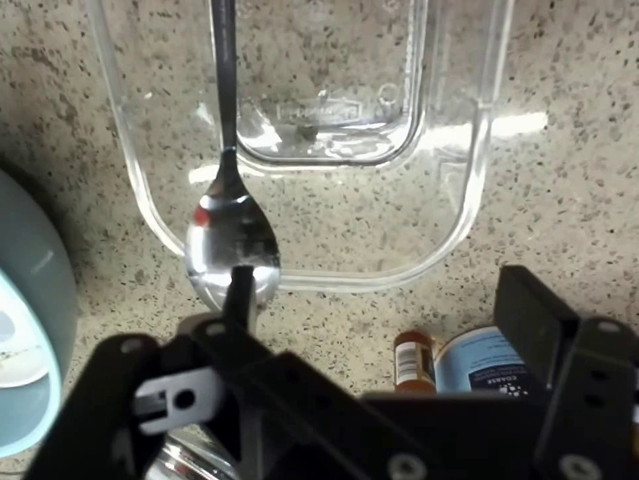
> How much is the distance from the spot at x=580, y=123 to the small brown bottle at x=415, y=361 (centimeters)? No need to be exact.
I'd say 15 cm.
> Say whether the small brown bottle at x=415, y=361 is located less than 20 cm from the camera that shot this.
No.
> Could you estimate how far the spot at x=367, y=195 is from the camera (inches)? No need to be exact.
I'd say 11 in.
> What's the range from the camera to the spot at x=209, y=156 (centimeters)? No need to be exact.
Estimated at 27 cm.
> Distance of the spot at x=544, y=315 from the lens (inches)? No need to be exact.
About 5 in.
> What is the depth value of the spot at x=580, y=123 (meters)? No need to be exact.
The spot at x=580, y=123 sits about 0.24 m away.
